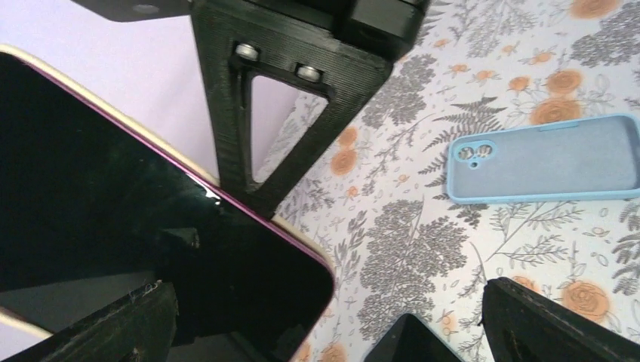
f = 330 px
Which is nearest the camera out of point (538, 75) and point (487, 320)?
point (487, 320)
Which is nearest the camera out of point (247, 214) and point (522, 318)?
point (522, 318)
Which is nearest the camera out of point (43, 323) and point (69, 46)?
point (43, 323)
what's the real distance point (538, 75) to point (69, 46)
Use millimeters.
501
